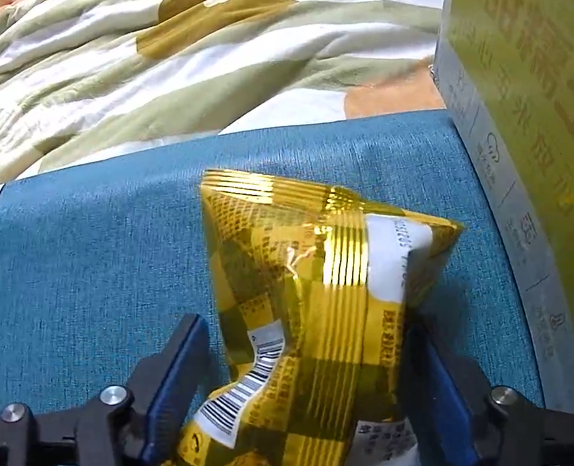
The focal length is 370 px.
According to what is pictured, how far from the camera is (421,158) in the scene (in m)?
0.15

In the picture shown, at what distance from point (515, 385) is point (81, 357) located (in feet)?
0.54

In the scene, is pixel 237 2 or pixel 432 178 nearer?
pixel 432 178

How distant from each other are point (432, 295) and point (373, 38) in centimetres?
39.5

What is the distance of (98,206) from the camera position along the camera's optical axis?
0.503ft

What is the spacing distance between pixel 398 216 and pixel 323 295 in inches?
1.32

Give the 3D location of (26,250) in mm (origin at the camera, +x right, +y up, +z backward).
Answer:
(-130, -9, -149)

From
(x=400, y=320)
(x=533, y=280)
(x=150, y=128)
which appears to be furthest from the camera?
(x=150, y=128)

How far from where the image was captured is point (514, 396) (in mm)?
65

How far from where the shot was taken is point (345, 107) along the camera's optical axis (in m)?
0.36

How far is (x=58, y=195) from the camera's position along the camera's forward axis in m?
0.16

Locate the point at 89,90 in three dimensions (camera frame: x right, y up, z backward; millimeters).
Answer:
(-293, 206, -453)

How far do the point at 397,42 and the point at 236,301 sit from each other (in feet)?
1.42

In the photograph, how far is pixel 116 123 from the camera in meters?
0.41

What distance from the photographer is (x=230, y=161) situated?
0.519 ft

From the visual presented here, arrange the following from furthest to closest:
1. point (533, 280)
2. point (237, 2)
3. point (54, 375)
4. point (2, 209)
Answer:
1. point (237, 2)
2. point (2, 209)
3. point (54, 375)
4. point (533, 280)

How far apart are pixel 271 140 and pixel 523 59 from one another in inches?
4.58

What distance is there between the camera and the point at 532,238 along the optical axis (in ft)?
0.33

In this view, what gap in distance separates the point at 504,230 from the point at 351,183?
6.3cm

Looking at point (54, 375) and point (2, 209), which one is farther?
point (2, 209)

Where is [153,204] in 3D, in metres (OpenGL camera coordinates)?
(-0.058, 0.012, -0.150)

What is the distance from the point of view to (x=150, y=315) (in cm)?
13.0

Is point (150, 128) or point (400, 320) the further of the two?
point (150, 128)
